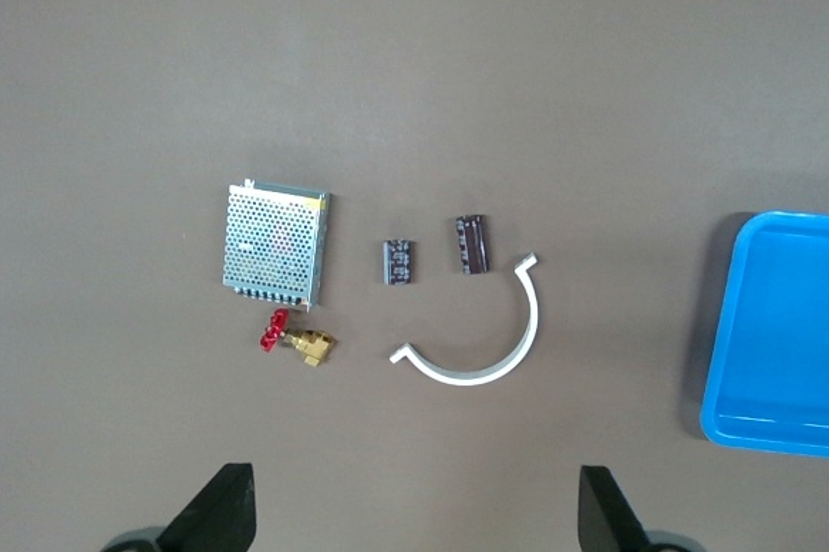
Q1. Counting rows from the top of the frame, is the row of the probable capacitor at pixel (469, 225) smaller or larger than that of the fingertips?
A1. Smaller.

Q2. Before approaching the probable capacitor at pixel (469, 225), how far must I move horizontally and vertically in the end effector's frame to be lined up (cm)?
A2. 3.0 cm to the right / 9.1 cm up.

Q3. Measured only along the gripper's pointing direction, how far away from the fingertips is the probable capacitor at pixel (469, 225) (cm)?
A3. 43.4 cm.

